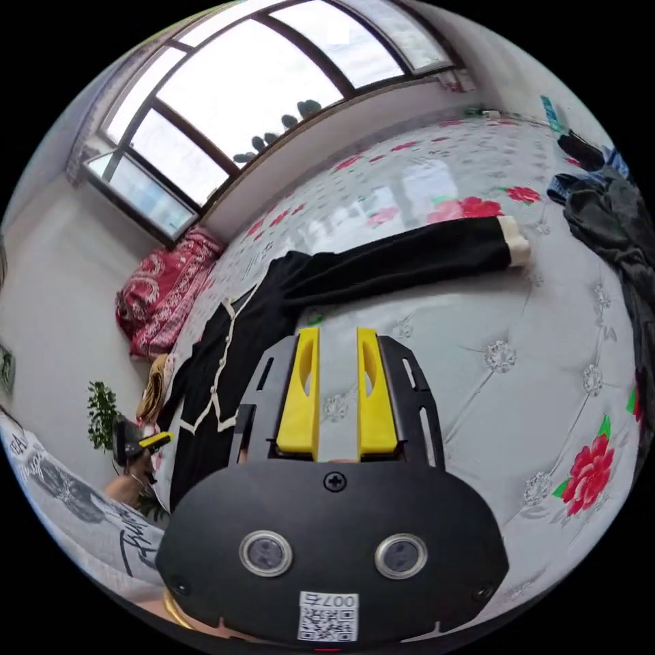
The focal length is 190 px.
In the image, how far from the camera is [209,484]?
42mm

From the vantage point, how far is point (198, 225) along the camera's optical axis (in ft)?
4.147

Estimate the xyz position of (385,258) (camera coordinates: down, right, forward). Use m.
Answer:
(-0.107, 0.085, 0.250)

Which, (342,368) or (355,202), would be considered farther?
(355,202)

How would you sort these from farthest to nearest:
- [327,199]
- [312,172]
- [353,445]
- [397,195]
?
[312,172] → [327,199] → [397,195] → [353,445]

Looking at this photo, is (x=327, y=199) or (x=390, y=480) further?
(x=327, y=199)

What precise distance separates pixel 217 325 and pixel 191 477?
43.8 centimetres

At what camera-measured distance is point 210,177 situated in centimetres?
113.5

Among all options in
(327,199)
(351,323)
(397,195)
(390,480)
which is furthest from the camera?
(327,199)

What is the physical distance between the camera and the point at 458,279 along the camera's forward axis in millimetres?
192

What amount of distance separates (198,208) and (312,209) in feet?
4.622

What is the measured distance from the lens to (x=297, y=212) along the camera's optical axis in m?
0.733

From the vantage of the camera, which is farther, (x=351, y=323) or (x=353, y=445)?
(x=351, y=323)

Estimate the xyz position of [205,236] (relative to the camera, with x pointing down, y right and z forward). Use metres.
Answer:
(-0.793, -0.967, 1.269)

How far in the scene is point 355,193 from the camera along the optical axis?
50.7 centimetres

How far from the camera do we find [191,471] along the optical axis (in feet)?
1.011

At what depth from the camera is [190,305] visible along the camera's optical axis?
3.591 ft

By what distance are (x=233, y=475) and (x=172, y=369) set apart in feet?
3.131

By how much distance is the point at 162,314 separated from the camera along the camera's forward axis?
95.0 centimetres

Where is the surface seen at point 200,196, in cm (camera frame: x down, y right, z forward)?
(-122.5, -110.2, 124.6)

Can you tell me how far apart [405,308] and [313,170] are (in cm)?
133.3

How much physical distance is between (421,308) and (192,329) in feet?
3.193

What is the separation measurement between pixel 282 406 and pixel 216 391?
1.291 ft
